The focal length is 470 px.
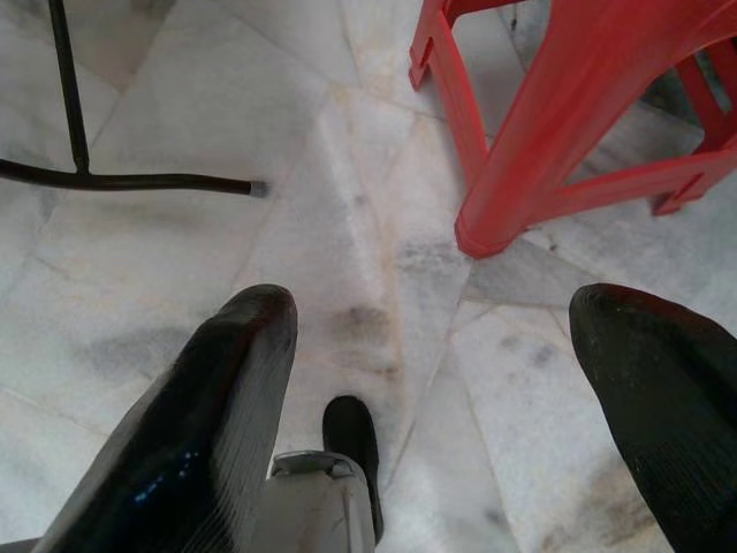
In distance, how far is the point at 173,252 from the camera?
0.717 metres

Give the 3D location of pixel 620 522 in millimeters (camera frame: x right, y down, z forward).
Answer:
(334, 329, 618)

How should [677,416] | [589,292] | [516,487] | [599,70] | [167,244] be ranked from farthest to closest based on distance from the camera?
[167,244]
[516,487]
[599,70]
[589,292]
[677,416]

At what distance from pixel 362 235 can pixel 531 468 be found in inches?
15.96

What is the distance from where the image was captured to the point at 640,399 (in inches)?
3.00

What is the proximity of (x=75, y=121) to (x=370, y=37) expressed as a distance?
18.55 inches

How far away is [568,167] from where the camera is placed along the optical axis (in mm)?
444

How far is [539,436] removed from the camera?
0.641m

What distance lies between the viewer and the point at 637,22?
11.01 inches

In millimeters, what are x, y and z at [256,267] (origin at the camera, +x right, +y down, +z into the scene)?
(-172, -11, 707)

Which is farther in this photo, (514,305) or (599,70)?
(514,305)

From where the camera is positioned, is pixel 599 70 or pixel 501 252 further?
pixel 501 252

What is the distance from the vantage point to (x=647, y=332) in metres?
0.075

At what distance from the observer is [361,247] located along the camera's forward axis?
0.706 meters

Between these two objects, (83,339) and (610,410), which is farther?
(83,339)

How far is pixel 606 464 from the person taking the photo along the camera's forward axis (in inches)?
24.84

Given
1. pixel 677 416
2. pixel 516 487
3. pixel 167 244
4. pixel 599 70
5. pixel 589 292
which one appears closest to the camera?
pixel 677 416

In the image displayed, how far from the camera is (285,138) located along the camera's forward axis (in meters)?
0.751

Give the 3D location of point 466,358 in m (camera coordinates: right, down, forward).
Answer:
(0.139, 0.120, 0.665)

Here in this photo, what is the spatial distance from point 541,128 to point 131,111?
70.1cm

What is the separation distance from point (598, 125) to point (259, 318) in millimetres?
383

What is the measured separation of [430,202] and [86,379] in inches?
22.73

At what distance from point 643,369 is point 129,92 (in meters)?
0.927
